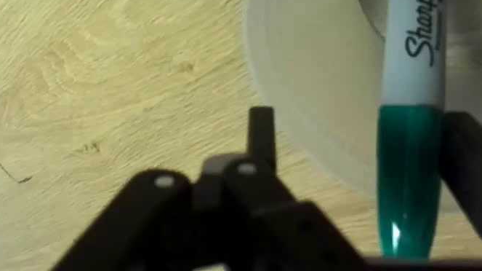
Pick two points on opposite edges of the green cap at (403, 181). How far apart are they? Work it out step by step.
Actual size ≈ 1.8 cm
Opposite edges: (378, 181), (440, 182)
Size in pixels = √((440 − 378)² + (182 − 181)²) = 62 px
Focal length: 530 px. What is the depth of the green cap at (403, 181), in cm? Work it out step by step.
Depth = focal length × actual size ÷ size in pixels = 530 × 1.8 ÷ 62 = 15.4 cm
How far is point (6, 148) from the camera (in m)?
0.439
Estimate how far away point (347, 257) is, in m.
0.088
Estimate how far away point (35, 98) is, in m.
0.386
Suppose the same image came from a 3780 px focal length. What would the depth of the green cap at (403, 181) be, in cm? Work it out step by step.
Depth = focal length × actual size ÷ size in pixels = 3780 × 1.8 ÷ 62 = 109.7 cm
